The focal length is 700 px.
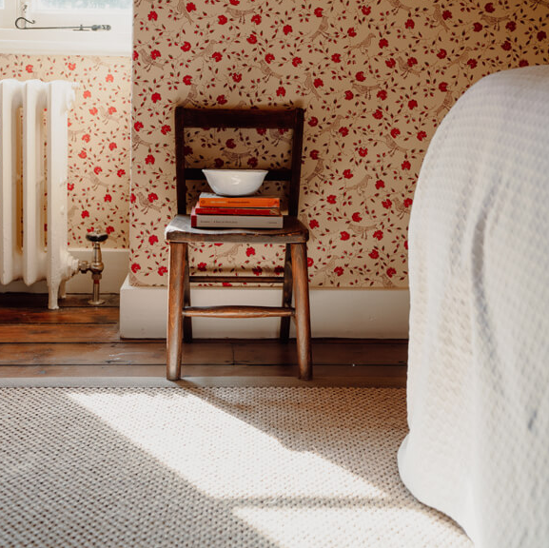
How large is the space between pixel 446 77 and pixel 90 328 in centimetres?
128

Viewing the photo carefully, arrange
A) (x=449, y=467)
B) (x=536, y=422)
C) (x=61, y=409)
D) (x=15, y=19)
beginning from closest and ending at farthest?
(x=536, y=422)
(x=449, y=467)
(x=61, y=409)
(x=15, y=19)

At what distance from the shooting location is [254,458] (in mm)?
1344

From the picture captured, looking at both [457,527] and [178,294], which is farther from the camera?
[178,294]

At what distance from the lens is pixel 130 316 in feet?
6.66

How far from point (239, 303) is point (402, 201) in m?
0.57

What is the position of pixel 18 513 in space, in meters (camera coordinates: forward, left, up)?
(1.13, 0.41, -0.39)

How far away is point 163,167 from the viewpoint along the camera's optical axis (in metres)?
1.99

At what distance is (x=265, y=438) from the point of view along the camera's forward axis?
1.43 meters

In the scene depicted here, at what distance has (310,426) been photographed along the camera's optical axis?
1.49m

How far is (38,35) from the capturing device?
7.51 ft

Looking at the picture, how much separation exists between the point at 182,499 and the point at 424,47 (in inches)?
55.9

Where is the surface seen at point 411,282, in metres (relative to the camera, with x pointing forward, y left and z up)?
(1.23, -0.24, -0.01)

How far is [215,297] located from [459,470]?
3.61 ft

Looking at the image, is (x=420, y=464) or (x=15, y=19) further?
(x=15, y=19)

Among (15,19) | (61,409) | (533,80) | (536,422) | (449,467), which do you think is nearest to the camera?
(536,422)

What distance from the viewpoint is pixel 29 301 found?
2351 mm

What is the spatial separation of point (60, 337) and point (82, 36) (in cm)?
99

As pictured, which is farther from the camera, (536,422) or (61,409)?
(61,409)

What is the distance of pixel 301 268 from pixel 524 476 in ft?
3.15

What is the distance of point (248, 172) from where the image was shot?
5.84 ft

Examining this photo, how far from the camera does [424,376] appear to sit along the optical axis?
45.2 inches

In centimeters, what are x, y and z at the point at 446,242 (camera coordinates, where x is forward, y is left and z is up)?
(106, -26, 5)
